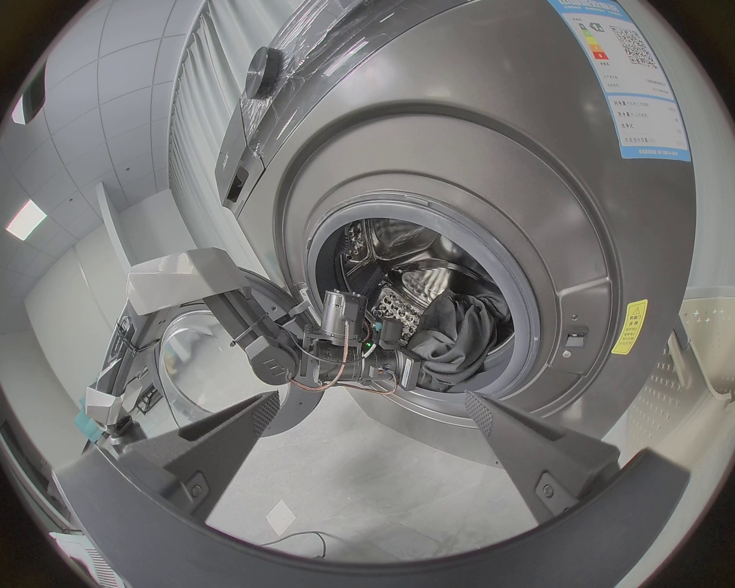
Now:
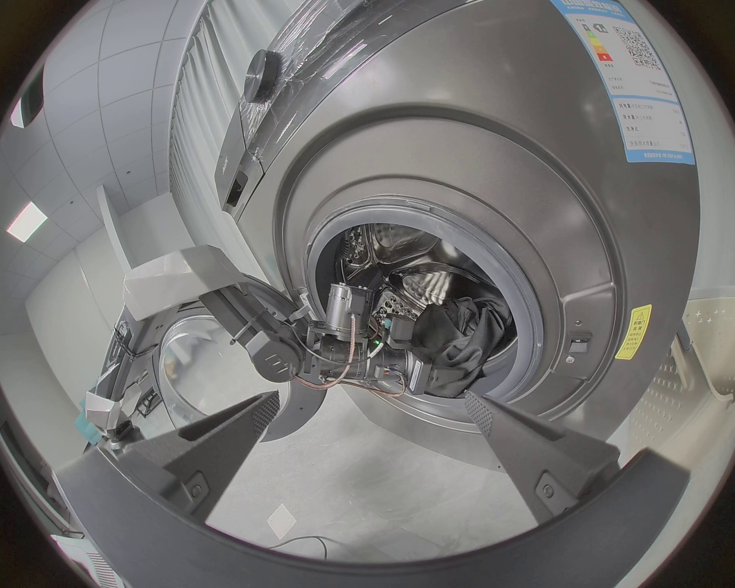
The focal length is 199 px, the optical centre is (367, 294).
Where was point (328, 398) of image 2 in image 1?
[327, 394]
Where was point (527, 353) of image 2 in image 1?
[524, 347]
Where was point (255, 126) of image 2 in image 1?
[256, 122]
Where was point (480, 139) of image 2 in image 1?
[478, 136]
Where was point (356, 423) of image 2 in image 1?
[355, 419]
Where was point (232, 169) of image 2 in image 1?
[232, 165]
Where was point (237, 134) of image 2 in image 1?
[238, 130]
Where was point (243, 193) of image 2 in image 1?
[243, 189]
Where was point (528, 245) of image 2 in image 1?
[525, 240]
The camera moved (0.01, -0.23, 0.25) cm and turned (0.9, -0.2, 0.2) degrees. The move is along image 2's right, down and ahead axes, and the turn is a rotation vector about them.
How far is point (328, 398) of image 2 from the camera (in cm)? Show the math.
Same point in image 1: (327, 394)
Lens distortion: too large to triangulate
Depth by eye ≈ 82.0 cm
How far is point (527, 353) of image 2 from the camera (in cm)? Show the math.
Same point in image 1: (524, 347)
Lens distortion: too large to triangulate
Depth by eye ≈ 14.9 cm
